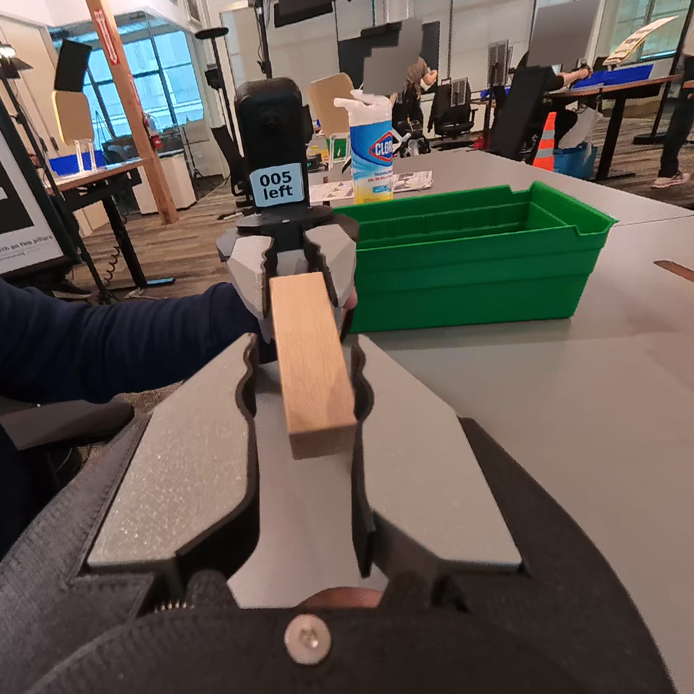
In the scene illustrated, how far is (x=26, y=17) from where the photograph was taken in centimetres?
429.7

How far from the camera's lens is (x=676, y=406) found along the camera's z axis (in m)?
0.321

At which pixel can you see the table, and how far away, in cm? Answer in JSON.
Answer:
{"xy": [593, 412], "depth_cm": 32.2}

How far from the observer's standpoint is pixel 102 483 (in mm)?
69

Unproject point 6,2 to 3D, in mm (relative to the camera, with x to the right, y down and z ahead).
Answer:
(-3720, -3722, 4076)

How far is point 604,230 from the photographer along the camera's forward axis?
0.394m

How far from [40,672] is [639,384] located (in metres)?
0.413

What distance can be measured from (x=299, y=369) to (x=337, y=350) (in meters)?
0.019

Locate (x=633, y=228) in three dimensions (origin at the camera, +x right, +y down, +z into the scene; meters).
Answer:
(0.434, -0.178, 0.668)

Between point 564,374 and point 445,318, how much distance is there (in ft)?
0.430

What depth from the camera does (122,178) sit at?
2438 millimetres

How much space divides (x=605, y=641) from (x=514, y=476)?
30 mm

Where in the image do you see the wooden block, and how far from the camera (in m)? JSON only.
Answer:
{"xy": [311, 362], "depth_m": 0.162}

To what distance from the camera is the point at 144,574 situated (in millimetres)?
55

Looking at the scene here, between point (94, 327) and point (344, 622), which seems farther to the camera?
point (94, 327)

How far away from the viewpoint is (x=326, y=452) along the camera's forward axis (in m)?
0.155

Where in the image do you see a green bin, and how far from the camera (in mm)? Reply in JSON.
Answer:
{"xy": [468, 262], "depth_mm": 409}

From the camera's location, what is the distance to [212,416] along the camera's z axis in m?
0.089
